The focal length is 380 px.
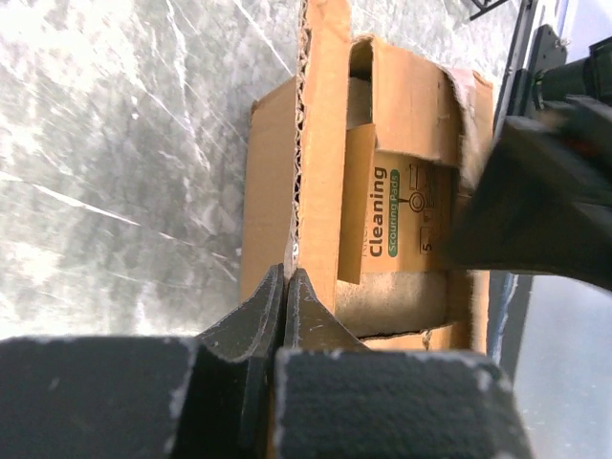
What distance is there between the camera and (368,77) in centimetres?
20.1

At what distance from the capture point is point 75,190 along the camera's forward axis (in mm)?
236

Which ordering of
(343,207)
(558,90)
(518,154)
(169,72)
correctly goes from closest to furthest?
(518,154) → (343,207) → (169,72) → (558,90)

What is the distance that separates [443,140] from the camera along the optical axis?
22.6 centimetres

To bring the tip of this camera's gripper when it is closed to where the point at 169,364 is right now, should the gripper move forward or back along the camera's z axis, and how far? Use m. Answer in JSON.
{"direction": "back", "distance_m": 0.116}

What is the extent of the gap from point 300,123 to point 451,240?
106 mm

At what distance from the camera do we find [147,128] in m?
0.26

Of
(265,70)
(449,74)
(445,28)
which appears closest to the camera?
(449,74)

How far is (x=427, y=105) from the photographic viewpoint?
8.60 inches

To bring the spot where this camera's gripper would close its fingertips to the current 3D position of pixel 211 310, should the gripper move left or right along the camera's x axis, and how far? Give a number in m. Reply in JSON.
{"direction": "left", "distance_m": 0.064}

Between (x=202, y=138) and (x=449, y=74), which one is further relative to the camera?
(x=202, y=138)

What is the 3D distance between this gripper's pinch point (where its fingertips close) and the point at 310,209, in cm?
2.8

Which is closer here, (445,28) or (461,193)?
(461,193)

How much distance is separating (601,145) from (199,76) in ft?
0.82

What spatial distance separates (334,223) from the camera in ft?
0.54

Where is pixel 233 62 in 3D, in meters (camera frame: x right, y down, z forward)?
(-0.056, -0.133, 0.292)

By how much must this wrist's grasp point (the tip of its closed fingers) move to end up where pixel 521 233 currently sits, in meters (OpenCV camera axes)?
(0.098, -0.017, 0.009)

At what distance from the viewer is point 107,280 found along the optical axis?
24.6cm

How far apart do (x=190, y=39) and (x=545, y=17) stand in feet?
1.75

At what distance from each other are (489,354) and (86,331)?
0.43 meters

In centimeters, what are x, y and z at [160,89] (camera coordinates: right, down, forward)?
(-10.2, -10.1, 26.3)

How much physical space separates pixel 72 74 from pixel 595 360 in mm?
791

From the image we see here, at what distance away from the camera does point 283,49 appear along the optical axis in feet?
1.03

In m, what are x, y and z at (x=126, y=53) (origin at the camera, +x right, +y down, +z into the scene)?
(-0.121, -0.122, 0.252)

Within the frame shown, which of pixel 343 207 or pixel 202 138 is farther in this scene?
pixel 202 138

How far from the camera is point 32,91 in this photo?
0.23m

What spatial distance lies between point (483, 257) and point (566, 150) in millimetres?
59
